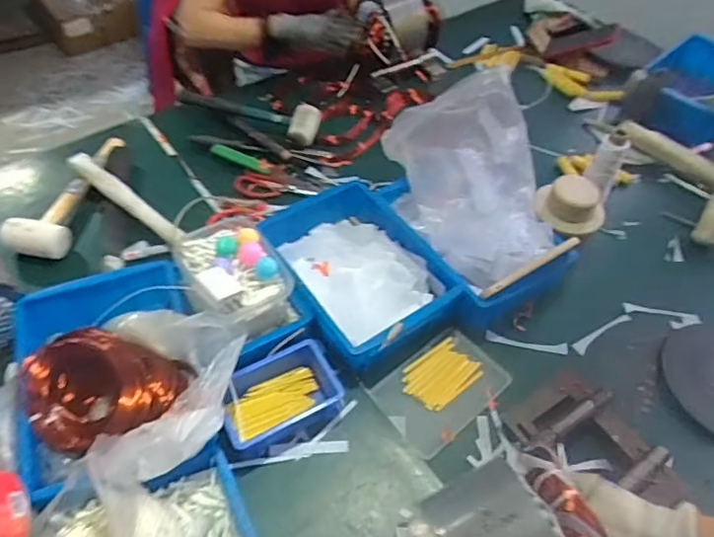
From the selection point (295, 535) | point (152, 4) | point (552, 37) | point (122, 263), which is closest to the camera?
point (295, 535)

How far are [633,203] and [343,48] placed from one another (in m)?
0.702

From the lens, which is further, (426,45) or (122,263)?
(426,45)

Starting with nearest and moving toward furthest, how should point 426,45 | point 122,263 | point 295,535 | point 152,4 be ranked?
point 295,535 < point 122,263 < point 426,45 < point 152,4

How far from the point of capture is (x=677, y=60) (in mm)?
1370

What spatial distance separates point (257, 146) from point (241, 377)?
1.715 ft

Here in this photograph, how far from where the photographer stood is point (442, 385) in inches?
31.12

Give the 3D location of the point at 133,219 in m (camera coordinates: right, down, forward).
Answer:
(-0.380, -0.083, 0.955)

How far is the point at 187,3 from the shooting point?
130.1 cm

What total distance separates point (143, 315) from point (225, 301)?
0.102 meters

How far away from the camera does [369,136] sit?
1.153 meters

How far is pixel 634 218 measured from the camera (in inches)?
43.01

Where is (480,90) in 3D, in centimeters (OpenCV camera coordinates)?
(18.3, -26.3, 83.0)

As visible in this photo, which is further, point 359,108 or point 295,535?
point 359,108

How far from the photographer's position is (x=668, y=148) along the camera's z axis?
1.176 metres

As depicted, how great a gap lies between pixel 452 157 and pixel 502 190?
0.105 metres

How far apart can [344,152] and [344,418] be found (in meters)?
0.591

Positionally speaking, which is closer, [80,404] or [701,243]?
[80,404]

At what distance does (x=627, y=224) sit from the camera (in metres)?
1.063

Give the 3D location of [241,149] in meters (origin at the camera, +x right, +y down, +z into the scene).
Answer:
(-0.223, -0.229, 1.080)

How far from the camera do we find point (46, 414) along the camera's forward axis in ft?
2.179

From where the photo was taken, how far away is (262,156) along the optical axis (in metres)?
1.069

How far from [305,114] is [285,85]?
0.636 feet
